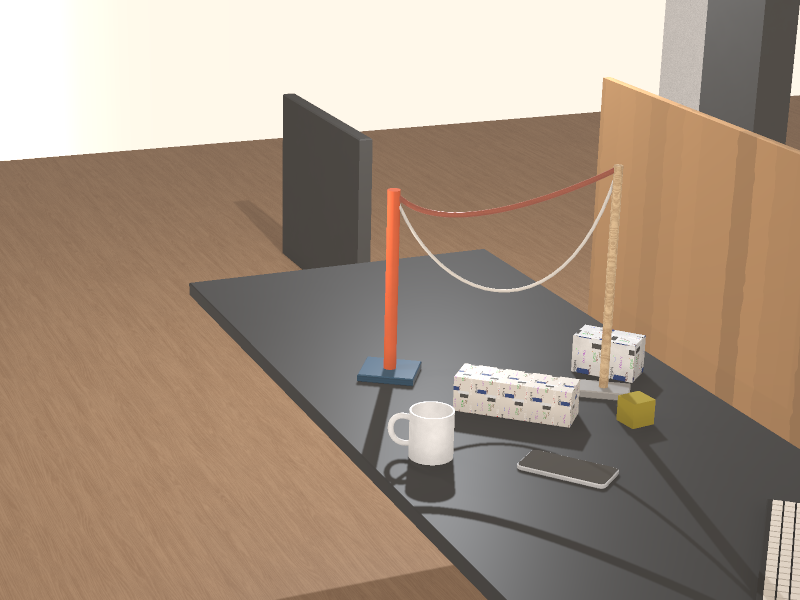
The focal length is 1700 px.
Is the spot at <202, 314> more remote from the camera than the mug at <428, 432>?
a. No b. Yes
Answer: b
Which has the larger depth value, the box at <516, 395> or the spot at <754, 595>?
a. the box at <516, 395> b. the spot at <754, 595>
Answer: a
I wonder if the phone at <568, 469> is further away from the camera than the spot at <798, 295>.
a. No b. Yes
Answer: a
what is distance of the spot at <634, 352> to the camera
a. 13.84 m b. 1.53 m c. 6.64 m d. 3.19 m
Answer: d
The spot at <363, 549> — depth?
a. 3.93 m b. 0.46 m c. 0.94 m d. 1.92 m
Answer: a
